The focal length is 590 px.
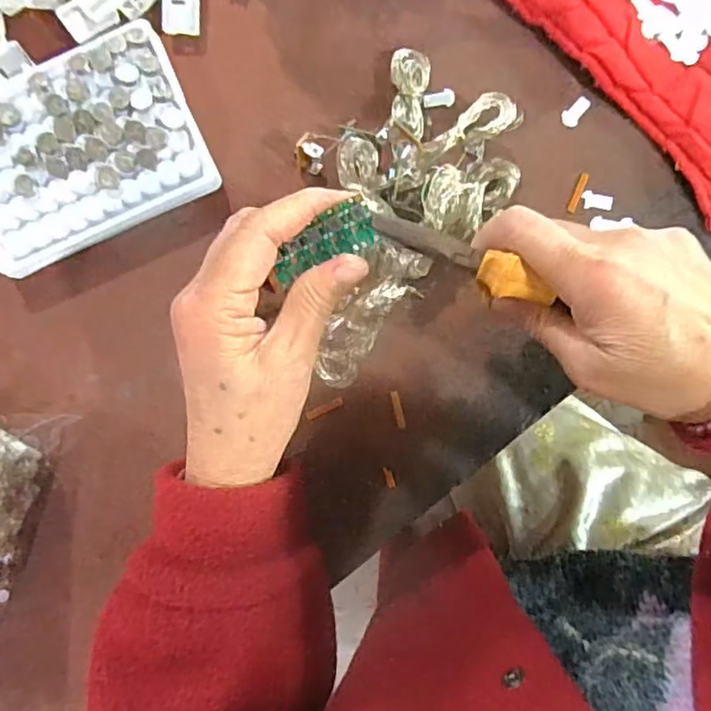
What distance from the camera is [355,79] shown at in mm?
352

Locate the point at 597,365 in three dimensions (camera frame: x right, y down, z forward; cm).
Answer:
(10.0, 0.5, 23.4)

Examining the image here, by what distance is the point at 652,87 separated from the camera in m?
0.321

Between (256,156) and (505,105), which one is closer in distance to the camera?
(505,105)

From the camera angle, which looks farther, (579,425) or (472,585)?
(579,425)

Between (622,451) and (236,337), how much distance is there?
347 millimetres

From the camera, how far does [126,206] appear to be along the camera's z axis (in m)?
0.344

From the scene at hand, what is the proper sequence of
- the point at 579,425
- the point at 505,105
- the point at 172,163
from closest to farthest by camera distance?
the point at 505,105
the point at 172,163
the point at 579,425

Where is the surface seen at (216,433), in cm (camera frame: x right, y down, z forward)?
(-5.8, 3.5, 25.7)

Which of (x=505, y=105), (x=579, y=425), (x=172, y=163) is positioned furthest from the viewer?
(x=579, y=425)

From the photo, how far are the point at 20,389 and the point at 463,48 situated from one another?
318 mm

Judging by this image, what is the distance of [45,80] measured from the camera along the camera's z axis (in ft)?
1.149

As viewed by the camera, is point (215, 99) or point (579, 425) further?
point (579, 425)

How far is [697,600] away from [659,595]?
0.223 ft

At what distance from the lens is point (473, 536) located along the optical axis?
39.2 cm

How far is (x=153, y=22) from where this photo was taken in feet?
1.153

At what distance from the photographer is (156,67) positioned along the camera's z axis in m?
0.345

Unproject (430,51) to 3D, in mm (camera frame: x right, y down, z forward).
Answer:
(44, -169, 347)

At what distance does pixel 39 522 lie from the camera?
0.352 metres

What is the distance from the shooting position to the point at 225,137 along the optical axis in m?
0.351

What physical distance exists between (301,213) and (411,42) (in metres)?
0.163

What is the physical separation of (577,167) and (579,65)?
0.053 metres

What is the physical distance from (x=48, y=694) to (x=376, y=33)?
0.429 metres
